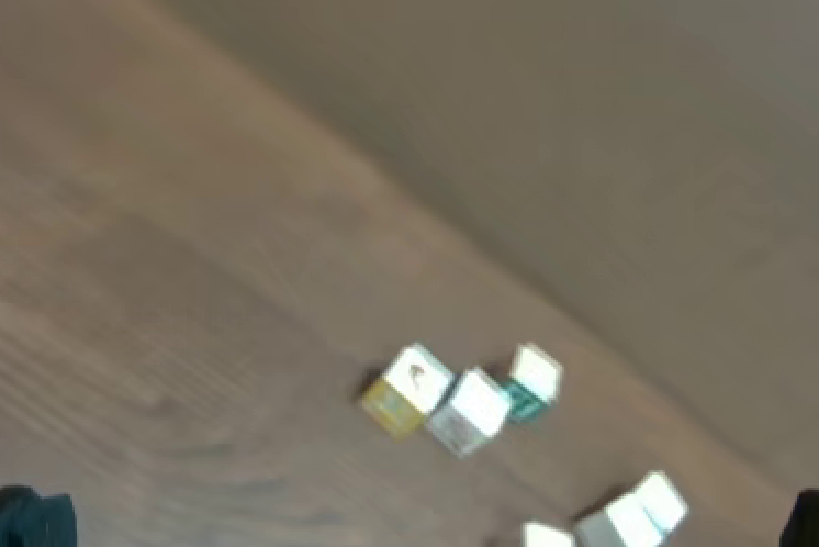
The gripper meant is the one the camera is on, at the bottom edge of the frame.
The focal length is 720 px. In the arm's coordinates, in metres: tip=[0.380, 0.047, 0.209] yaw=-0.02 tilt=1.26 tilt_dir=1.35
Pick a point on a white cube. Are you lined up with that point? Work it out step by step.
White cube: at (468, 418)
Going straight down, the gripper lands: below the picture
Error right in the picture ≈ 0.164 m
Error up in the picture ≈ 0.169 m
Picture right, in the arm's axes = (cos(yaw), sin(yaw)) = (cos(-0.02), sin(-0.02)) = (1.000, -0.020)
Picture up, in the arm's axes = (-sin(yaw), cos(yaw)) = (0.020, 1.000)
Move = error right × picture right + error up × picture up = 0.164 × (1.000, -0.020) + 0.169 × (0.020, 1.000) = (0.167, 0.166) m
Target = tip + move = (0.380, 0.047) + (0.167, 0.166) = (0.547, 0.213) m
Distance to move = √(0.167² + 0.166²) = 0.235 m
Lined up (within 0.02 m)? 0.235 ≥ 0.02, so no
